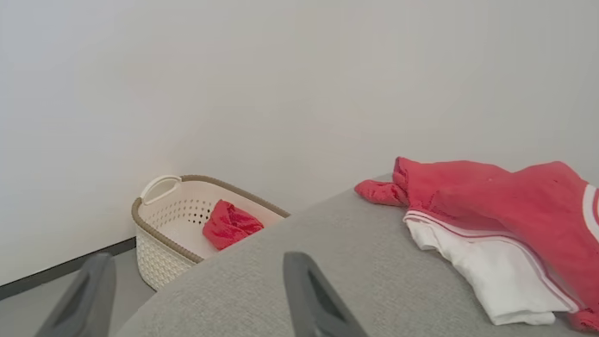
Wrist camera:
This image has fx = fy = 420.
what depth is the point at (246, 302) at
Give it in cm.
29.2 centimeters
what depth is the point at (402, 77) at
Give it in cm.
77.6 centimeters
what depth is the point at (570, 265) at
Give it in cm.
33.8 centimeters
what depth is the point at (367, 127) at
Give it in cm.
83.6 centimeters
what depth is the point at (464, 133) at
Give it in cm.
74.7 centimeters
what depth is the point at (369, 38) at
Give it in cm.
78.5 centimeters
